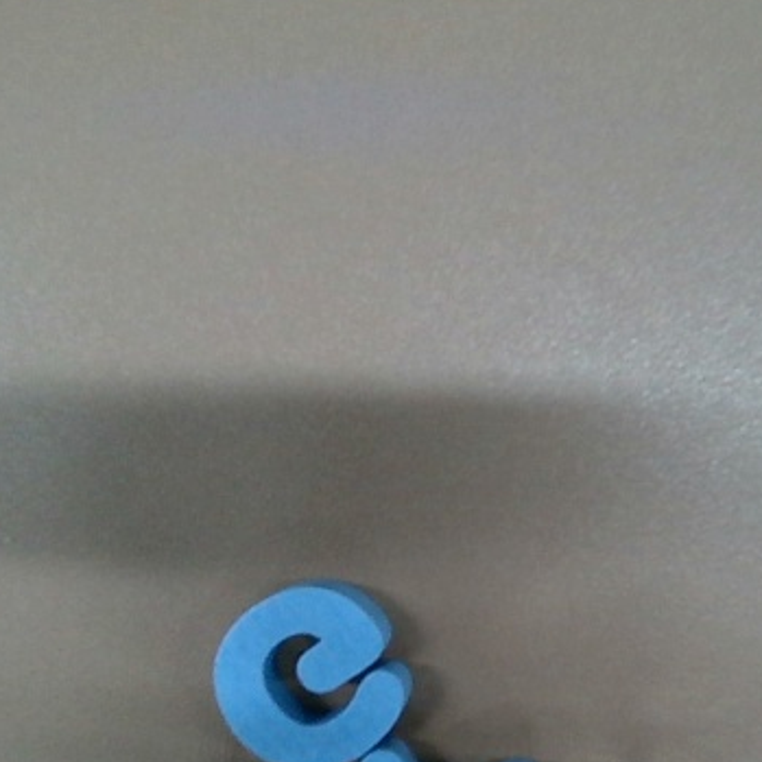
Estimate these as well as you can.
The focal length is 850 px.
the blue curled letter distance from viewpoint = 6 in
